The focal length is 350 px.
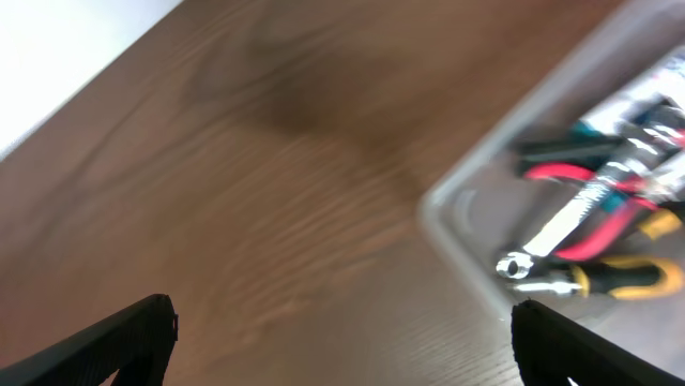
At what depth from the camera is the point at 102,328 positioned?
0.07 meters

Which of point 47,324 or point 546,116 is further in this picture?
point 47,324

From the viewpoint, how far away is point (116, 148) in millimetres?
396

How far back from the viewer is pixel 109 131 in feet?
1.31

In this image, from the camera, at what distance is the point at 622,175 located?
266 millimetres

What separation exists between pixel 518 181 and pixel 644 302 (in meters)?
0.14

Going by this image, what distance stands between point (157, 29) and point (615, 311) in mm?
533

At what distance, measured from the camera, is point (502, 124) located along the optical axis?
311 mm

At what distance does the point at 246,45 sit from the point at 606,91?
34.5cm

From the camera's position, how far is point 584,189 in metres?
0.28

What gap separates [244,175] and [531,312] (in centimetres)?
31.7

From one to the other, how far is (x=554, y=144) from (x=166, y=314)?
0.29 metres

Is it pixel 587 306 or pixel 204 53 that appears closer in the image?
pixel 587 306

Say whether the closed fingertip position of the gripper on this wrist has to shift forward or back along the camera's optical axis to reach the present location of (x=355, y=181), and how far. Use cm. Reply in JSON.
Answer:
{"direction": "forward", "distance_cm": 24.2}

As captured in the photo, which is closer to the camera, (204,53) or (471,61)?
(471,61)

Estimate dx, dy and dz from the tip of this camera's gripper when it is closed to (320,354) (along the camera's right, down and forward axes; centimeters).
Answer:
(-2.3, 12.0, 23.7)

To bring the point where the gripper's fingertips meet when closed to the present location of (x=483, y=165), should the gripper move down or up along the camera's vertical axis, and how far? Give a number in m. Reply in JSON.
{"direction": "up", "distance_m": 0.059}

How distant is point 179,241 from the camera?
0.37 meters

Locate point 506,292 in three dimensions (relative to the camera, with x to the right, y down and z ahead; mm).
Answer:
(141, 86, 303)

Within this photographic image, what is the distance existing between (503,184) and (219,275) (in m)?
0.29

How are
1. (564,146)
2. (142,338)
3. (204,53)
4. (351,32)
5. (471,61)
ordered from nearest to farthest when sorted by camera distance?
1. (142,338)
2. (564,146)
3. (471,61)
4. (351,32)
5. (204,53)

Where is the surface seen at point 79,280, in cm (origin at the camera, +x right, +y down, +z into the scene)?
(-30.5, 10.0, 39.5)

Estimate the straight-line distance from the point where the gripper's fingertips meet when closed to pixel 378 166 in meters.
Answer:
0.25

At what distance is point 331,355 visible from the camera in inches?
12.99

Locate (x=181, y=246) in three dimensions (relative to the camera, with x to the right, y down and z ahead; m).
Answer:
(-0.175, 0.056, 0.371)

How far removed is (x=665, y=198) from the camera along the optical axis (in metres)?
0.27

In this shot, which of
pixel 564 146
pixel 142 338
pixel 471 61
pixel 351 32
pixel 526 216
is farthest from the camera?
pixel 351 32
